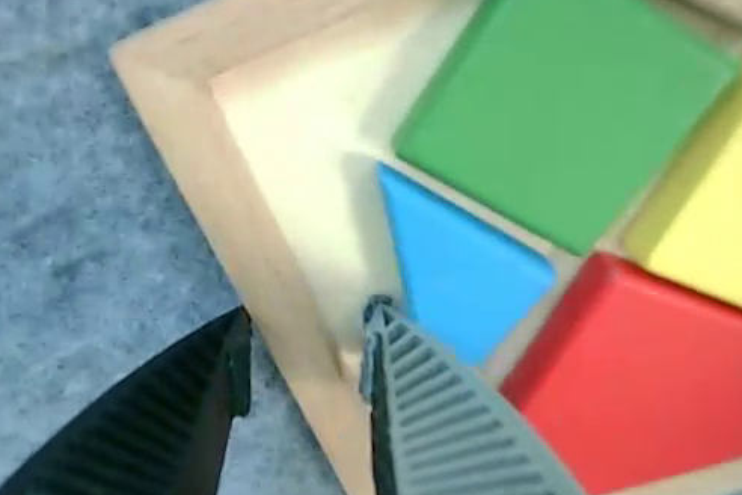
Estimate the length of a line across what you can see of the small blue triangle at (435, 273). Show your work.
True span ≈ 2.0 cm
Edges: (410, 313), (472, 215)
Span in pixels = √((472 − 410)² + (313 − 215)²) = 116 px
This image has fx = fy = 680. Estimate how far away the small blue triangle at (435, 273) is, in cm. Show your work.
Distance = focal length × true span ÷ span in pixels = 680 × 2.0 ÷ 116 = 11.7 cm
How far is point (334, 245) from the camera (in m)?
0.116
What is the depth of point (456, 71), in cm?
9.6
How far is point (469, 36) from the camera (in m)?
0.096
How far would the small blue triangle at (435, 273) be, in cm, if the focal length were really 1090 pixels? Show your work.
Distance = focal length × true span ÷ span in pixels = 1090 × 2.0 ÷ 116 = 18.8 cm
